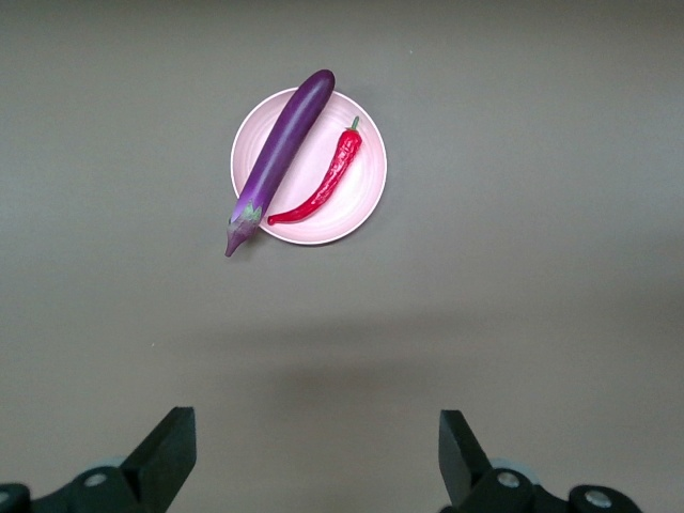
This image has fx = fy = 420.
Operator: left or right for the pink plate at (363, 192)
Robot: right
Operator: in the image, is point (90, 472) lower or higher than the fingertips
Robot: lower
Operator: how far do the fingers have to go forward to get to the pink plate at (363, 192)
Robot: about 387 millimeters
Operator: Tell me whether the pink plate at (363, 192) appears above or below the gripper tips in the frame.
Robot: above
